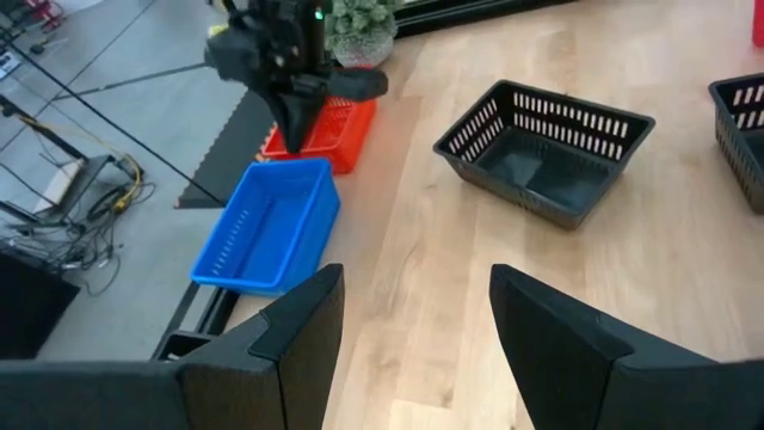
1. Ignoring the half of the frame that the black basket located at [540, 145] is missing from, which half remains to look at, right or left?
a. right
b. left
a. right
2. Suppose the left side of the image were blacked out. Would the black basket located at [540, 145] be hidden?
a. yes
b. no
b. no
